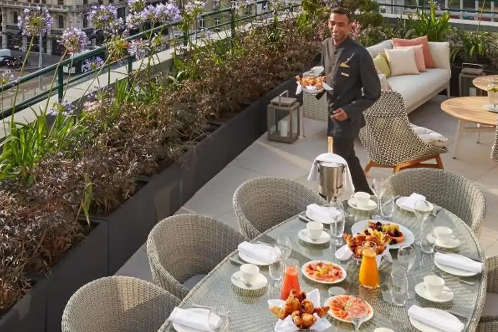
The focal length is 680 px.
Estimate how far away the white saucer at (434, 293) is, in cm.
252.1
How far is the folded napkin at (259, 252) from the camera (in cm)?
283.6
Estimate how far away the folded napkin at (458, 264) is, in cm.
277.7
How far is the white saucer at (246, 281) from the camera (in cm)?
263.1
